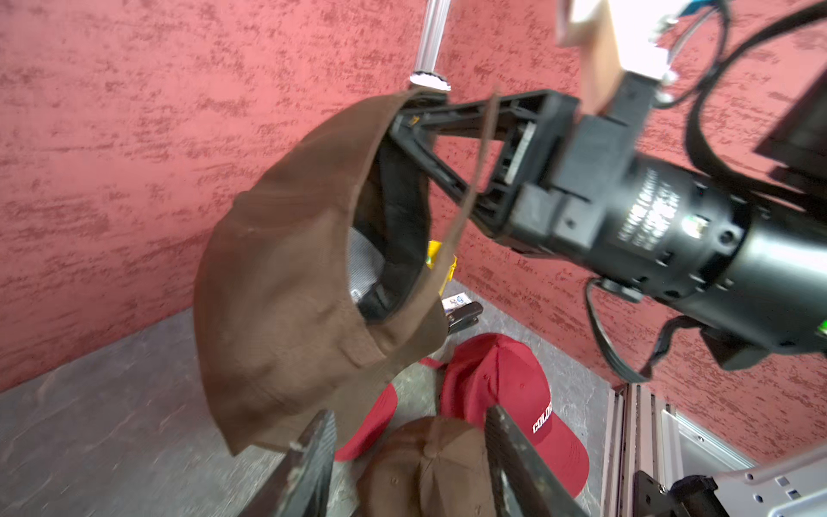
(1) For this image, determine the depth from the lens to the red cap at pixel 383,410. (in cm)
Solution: I'd say 44.2 cm.
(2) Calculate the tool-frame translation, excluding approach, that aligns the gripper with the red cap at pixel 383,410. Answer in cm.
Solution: It's 4.0 cm to the left and 30.6 cm down.
